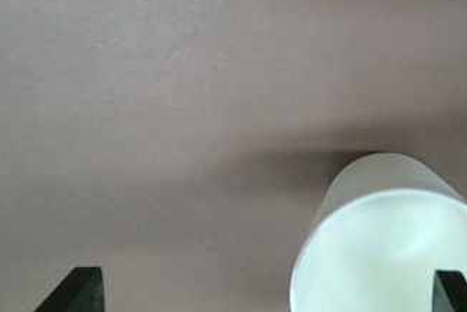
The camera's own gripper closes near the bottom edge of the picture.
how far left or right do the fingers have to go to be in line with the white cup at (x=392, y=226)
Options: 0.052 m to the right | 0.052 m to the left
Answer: 0.052 m to the right
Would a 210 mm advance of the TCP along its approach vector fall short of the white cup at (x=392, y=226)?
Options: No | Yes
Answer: No
